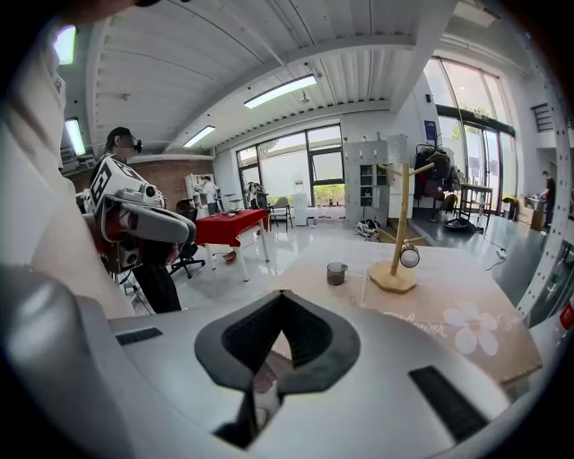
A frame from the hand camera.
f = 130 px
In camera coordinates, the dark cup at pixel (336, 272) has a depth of 0.37 m.
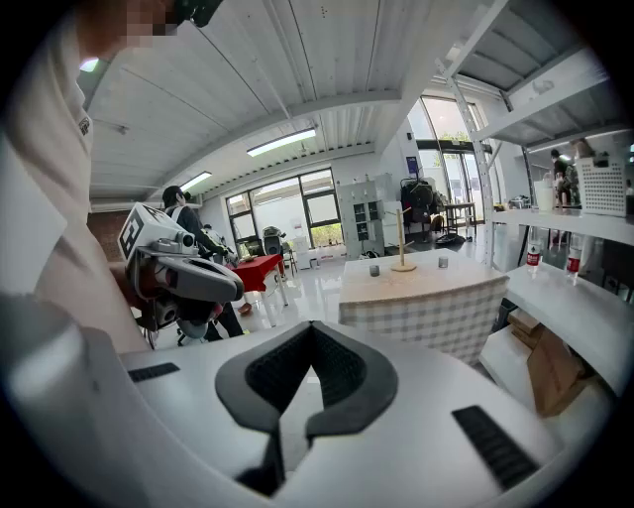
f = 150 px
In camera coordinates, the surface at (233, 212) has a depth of 4.56 m.
